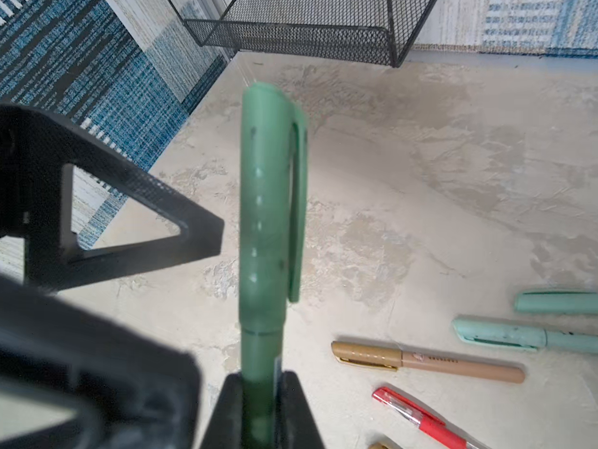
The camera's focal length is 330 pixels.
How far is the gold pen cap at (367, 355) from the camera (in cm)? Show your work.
Physical size ~ 5.6 cm
Opposite edges: (332, 351), (401, 360)
Size in pixels = sqrt((401 - 332)**2 + (360 - 351)**2) = 70 px
Distance = focal length * physical size / size in pixels = 330 * 5.6 / 70 = 26.4 cm
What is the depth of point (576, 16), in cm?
33.6
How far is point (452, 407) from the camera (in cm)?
24.6
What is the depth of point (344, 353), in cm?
28.4
